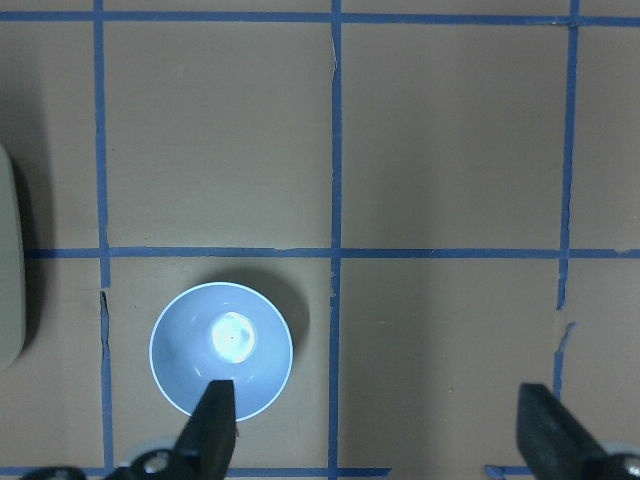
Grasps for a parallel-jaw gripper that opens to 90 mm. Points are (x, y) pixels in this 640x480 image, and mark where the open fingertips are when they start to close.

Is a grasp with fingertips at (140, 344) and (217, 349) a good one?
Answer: Yes

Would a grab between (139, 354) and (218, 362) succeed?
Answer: Yes

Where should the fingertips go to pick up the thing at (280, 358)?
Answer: [[147, 344], [215, 343]]

